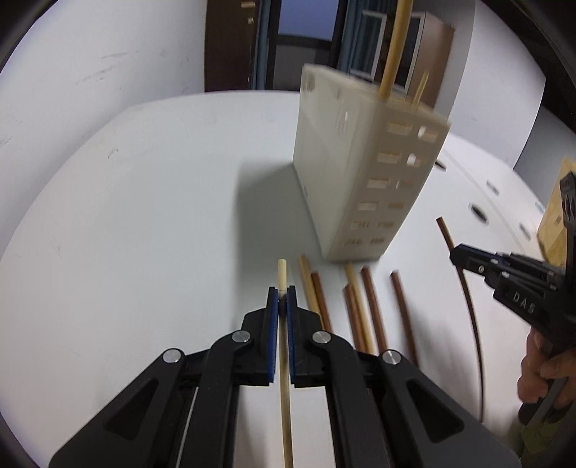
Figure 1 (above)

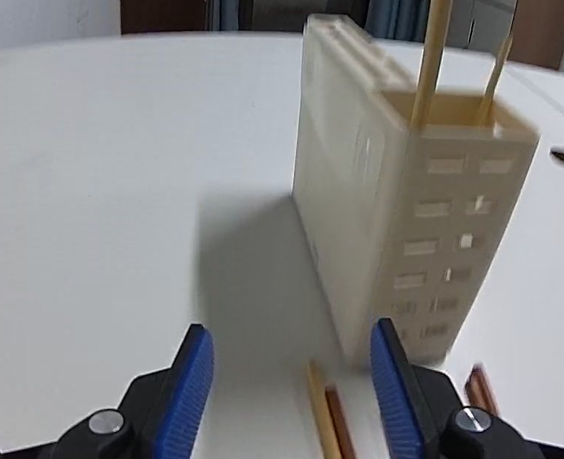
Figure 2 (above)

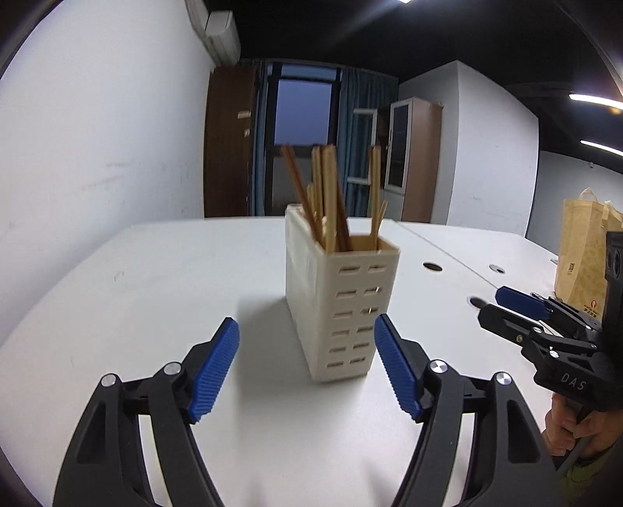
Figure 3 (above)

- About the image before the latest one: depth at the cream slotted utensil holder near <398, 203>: 8.0 inches
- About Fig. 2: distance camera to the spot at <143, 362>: 10.5 inches
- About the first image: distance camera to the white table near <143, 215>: 9.7 inches
